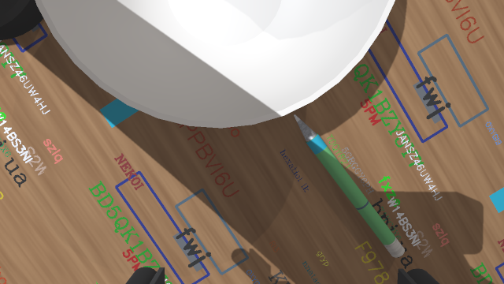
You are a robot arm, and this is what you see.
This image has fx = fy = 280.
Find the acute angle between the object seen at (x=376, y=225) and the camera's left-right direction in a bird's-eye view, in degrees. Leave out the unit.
52
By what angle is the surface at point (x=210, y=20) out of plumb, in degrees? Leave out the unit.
90
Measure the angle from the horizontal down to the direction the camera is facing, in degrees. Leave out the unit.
85
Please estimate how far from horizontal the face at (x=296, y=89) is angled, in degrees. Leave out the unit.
62
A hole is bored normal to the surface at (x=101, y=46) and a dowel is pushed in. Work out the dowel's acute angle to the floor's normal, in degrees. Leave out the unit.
60
